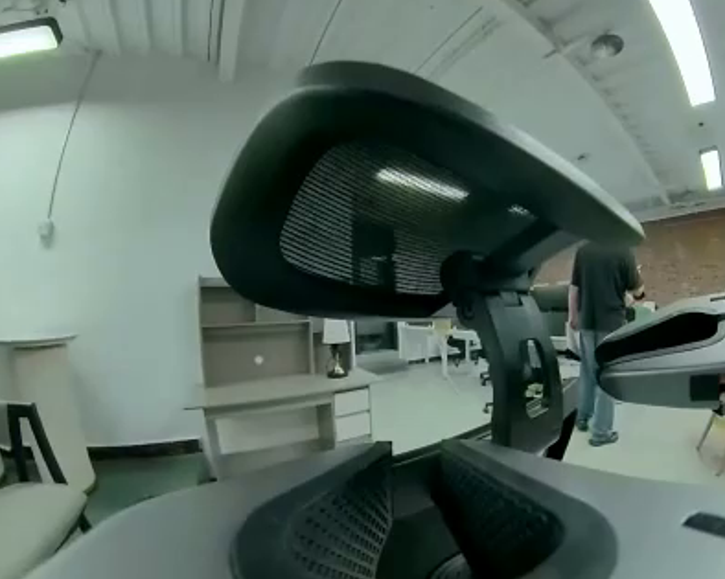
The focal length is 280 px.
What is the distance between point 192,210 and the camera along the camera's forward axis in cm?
159.8

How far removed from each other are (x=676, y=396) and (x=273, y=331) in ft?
5.824

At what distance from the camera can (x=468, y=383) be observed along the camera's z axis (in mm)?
3473

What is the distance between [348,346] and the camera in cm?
178.9

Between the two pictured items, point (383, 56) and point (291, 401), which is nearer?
point (291, 401)

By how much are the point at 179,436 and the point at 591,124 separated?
4.229 metres

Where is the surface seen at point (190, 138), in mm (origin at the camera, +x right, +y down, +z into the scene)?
(-1121, -953, 1605)

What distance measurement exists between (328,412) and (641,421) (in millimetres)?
2736

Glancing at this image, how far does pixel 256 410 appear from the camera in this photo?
1240mm

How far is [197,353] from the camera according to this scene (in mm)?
1527

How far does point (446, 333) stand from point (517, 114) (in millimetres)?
2914

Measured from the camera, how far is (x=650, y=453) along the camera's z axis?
3.689 ft

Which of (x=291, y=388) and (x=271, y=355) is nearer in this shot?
(x=291, y=388)

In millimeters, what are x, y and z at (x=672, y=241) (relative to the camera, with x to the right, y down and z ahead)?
(5006, -946, 2832)

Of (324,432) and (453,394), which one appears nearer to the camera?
(324,432)

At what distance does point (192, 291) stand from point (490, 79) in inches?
103.28

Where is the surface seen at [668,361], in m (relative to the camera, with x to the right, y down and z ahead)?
(0.165, 0.037, 0.092)

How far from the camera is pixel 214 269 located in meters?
1.627

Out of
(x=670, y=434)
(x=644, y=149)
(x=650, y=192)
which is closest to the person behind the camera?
(x=670, y=434)

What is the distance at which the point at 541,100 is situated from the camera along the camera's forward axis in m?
1.906

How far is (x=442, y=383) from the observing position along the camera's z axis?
3623 mm

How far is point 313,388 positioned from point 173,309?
92.4 cm

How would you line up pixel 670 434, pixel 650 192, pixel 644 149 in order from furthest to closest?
pixel 650 192, pixel 644 149, pixel 670 434
